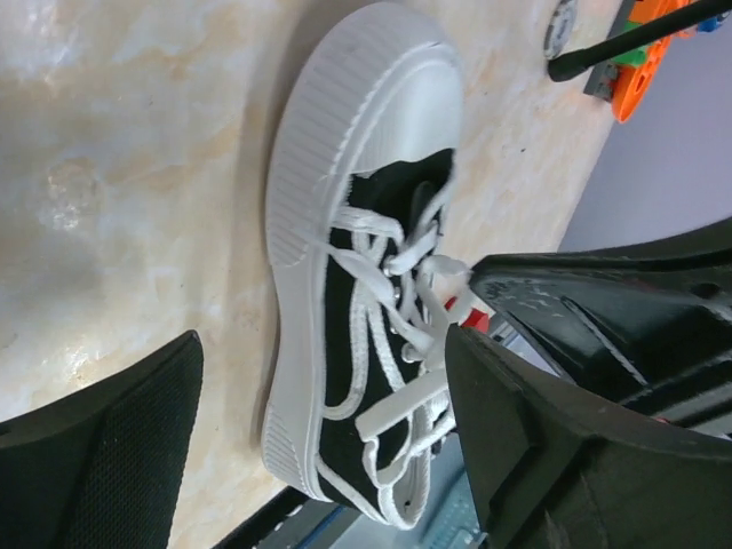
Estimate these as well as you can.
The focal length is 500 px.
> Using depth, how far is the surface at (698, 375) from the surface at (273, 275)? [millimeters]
169
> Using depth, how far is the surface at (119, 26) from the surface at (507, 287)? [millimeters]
164
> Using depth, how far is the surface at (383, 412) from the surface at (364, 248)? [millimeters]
67
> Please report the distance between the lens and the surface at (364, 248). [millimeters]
178
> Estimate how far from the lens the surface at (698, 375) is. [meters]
0.195
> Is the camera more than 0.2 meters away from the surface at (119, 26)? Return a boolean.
False
